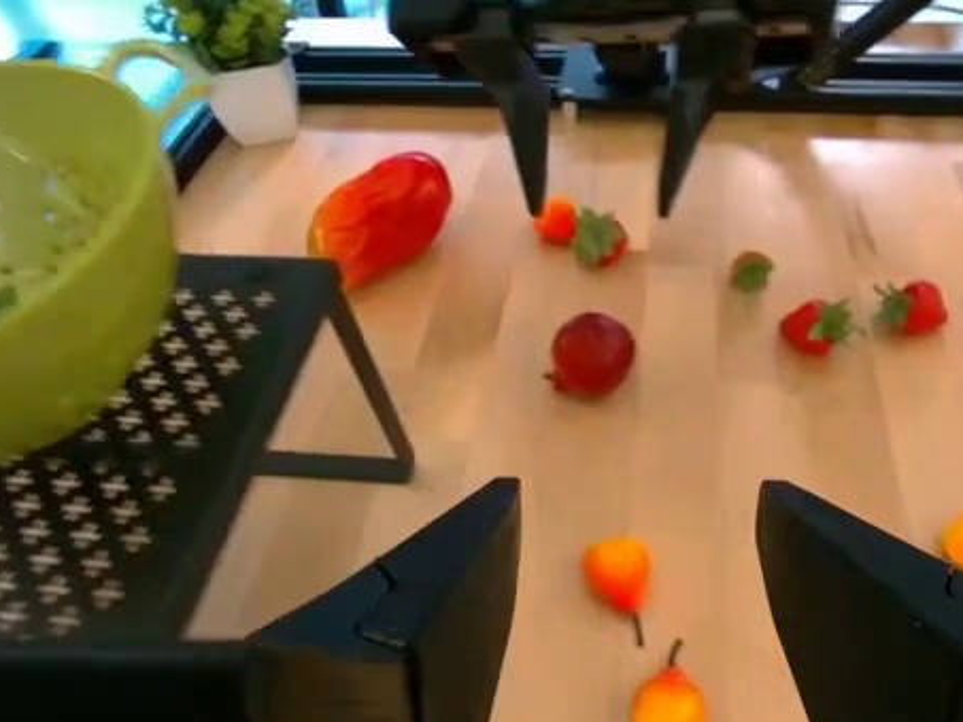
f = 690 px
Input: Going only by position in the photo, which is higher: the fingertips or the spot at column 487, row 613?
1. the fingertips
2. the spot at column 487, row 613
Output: 1. the fingertips
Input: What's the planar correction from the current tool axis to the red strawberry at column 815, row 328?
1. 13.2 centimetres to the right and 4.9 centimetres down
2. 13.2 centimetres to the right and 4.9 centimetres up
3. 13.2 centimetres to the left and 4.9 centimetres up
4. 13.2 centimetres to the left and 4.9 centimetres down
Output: 1. 13.2 centimetres to the right and 4.9 centimetres down
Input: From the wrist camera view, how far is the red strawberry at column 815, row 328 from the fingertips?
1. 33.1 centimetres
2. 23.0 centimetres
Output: 1. 33.1 centimetres
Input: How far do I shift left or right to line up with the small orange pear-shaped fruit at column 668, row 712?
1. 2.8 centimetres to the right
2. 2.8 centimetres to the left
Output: 1. 2.8 centimetres to the right
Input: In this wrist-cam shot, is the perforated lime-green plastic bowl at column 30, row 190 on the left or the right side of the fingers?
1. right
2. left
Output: 2. left
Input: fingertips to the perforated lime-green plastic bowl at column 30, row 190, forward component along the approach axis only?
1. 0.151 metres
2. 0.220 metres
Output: 1. 0.151 metres
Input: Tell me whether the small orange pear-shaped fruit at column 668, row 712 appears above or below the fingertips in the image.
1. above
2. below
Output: 2. below
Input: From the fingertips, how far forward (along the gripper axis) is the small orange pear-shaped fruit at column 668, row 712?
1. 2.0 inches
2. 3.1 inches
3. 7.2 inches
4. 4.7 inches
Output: 4. 4.7 inches
